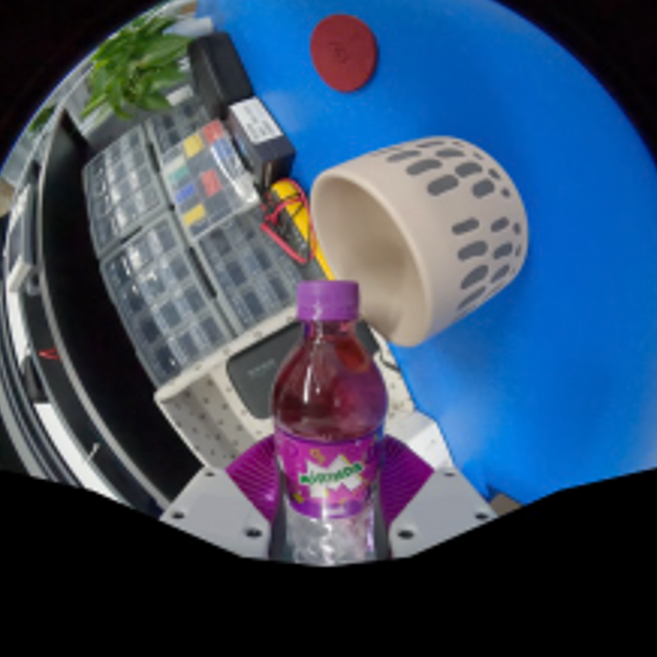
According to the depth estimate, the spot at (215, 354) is 34 cm from the camera.
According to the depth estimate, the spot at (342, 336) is 11 cm from the camera.
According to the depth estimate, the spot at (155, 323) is 38 cm from the camera.
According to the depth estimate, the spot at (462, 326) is 21 cm from the camera.
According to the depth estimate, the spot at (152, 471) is 30 cm from the camera.
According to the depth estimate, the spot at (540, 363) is 14 cm from the camera.
